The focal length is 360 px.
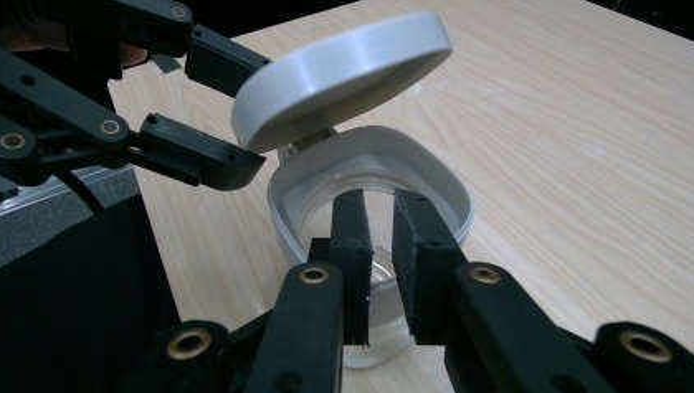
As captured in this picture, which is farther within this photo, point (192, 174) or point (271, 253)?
point (271, 253)

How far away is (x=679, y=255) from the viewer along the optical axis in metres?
0.238

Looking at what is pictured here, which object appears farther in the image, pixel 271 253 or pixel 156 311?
pixel 156 311

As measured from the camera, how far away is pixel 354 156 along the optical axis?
0.587 feet

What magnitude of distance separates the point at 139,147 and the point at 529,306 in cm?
12.7

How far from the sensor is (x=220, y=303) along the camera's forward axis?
22.6cm

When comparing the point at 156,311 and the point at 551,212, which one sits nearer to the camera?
the point at 551,212

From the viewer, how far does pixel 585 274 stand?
0.231 meters

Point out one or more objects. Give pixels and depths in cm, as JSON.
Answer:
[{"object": "white collar", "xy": [448, 192], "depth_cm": 15.0}]

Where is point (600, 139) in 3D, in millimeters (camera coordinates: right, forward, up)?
(222, 312, 50)

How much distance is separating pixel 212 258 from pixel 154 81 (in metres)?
0.245

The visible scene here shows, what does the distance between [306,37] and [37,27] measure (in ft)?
1.112

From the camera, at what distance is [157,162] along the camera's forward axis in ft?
0.398

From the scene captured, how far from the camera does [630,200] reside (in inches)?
10.57

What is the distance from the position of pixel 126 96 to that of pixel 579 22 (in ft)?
1.771

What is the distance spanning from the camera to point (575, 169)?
29.0cm

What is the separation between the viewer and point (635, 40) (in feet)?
1.367

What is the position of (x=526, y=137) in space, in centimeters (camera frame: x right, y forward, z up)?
(15.8, 31.5, 5.2)
